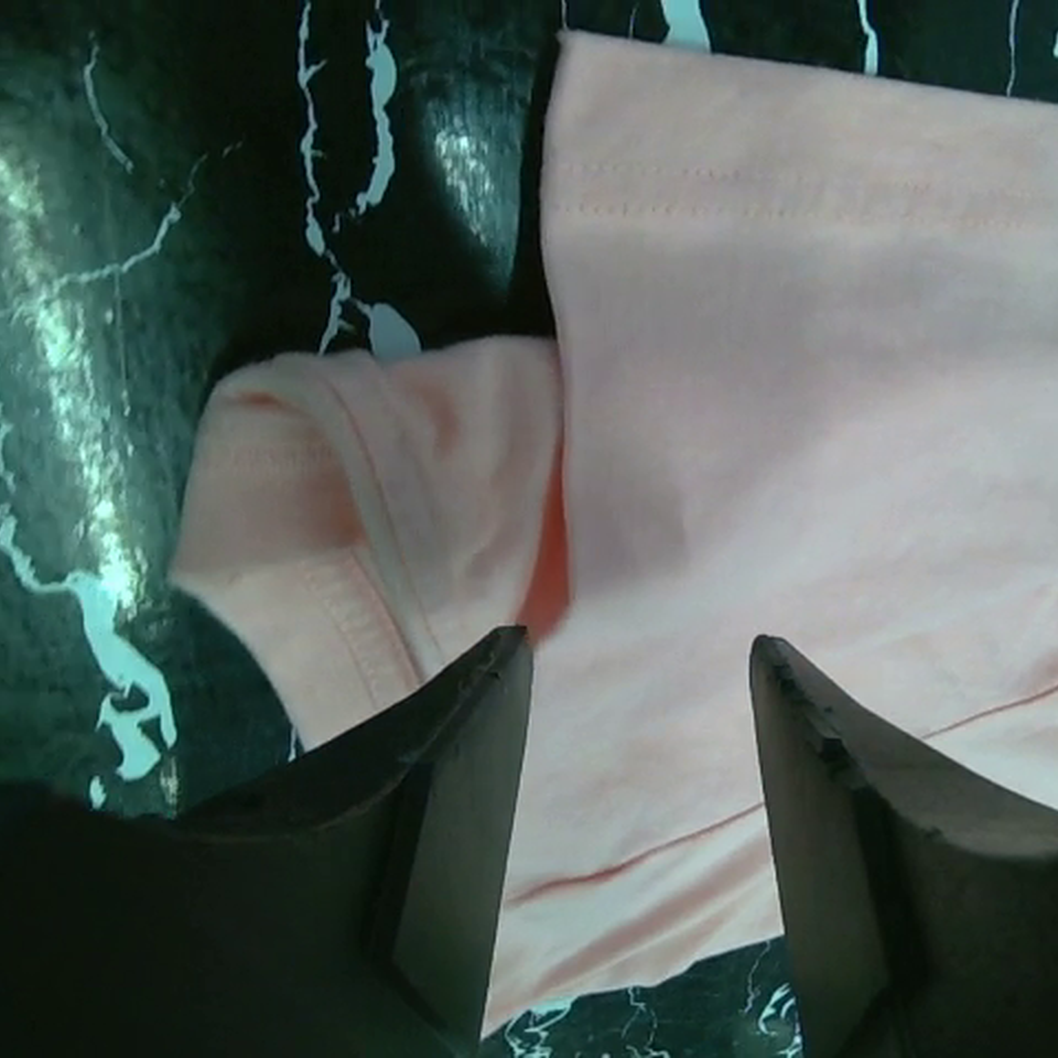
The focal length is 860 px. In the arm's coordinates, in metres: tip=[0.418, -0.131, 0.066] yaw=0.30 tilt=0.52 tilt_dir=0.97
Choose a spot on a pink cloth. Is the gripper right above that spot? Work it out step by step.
Pink cloth: at (909, 395)
Going straight down, the gripper lands at: (597, 585)
Gap right in the picture ≈ 0.077 m
Gap up in the picture ≈ 0.024 m
Picture right, in the arm's axes = (cos(yaw), sin(yaw)) = (cos(0.30), sin(0.30)) = (0.955, 0.296)
Picture up, in the arm's axes = (-sin(yaw), cos(yaw)) = (-0.296, 0.955)
Move = gap right * picture right + gap up * picture up = 0.077 * (0.955, 0.296) + 0.024 * (-0.296, 0.955) = (0.066, 0.046) m
Target = tip + move = (0.418, -0.131) + (0.066, 0.046) = (0.484, -0.085) m
Distance to move = sqrt(0.066^2 + 0.046^2) = 0.080 m
Lined up (within 0.02 m)? 0.080 >= 0.02, so no
